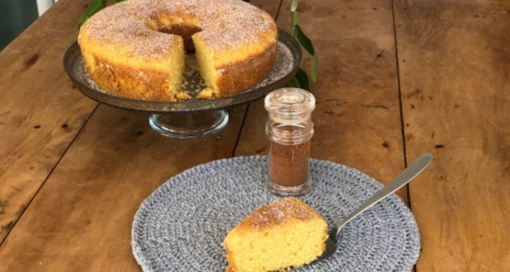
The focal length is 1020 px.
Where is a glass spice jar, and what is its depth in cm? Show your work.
Position in the image: (289, 140)
Edges: (289, 194), (290, 88)
Size in pixels = √((290 - 289)² + (194 - 88)²) = 106 px
Real size ≈ 12.0 cm
Distance from the camera = focal length × real size / size in pixels = 1020 × 12.0 / 106 = 115.5 cm
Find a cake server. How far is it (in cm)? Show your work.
Position in the image: (377, 198)
Edges: (314, 262), (430, 154)
Size in pixels = √((430 - 314)² + (262 - 154)²) = 158 px
Real size ≈ 17.4 cm
Distance from the camera = focal length × real size / size in pixels = 1020 × 17.4 / 158 = 112.3 cm
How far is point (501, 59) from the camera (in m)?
1.546
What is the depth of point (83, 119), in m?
1.363
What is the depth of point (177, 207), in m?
1.138
